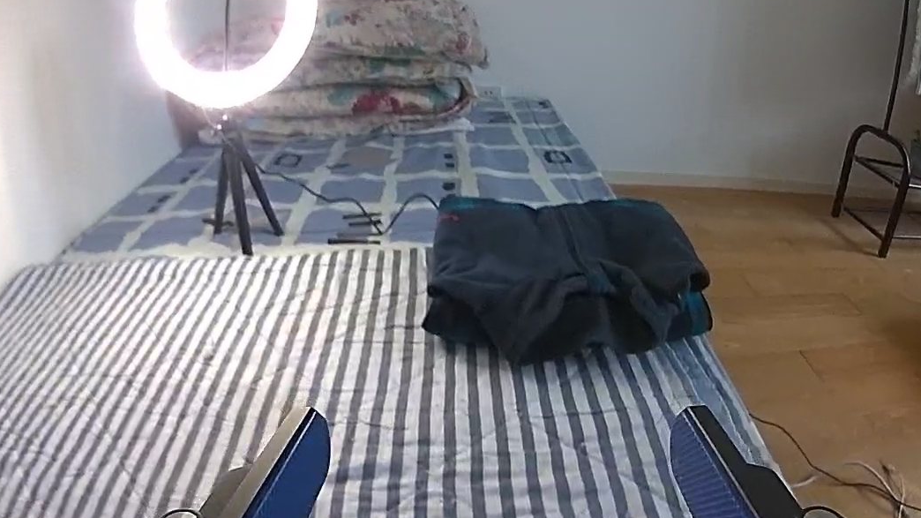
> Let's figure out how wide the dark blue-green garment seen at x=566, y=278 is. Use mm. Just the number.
285
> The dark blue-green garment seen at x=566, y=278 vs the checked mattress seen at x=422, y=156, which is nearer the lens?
dark blue-green garment
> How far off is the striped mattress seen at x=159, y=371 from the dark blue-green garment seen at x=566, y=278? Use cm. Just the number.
43.1
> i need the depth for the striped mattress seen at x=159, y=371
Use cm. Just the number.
47.9
